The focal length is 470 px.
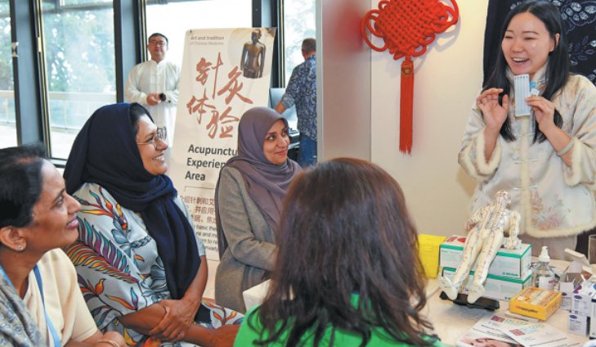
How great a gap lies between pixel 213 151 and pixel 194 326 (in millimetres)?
1855

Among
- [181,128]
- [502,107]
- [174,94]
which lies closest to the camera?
[502,107]

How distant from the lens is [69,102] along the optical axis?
19.4 ft

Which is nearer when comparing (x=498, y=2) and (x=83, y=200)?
(x=83, y=200)

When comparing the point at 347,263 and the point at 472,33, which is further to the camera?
the point at 472,33

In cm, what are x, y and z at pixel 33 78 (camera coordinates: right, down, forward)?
(-336, -120, 593)

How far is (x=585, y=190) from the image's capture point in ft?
5.84

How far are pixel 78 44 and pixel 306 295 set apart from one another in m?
5.87

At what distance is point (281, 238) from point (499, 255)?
79 cm

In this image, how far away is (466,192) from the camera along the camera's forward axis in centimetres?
265

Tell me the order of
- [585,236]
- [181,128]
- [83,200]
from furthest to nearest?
[181,128], [585,236], [83,200]

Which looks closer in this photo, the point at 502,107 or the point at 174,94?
the point at 502,107

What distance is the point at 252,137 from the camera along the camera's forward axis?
6.70 ft

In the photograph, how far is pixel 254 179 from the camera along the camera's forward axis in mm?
1975

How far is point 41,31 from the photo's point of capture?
5883 mm

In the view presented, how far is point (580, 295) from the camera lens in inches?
43.0

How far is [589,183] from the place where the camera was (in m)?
1.76

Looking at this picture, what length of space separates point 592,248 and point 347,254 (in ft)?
3.59

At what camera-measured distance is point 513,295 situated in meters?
1.29

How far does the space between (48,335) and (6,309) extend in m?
0.16

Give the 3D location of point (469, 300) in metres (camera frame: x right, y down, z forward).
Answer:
(0.44, 0.33, 1.21)

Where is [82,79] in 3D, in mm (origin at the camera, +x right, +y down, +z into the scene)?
(-2651, -1154, 5754)

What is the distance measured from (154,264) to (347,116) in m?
1.48
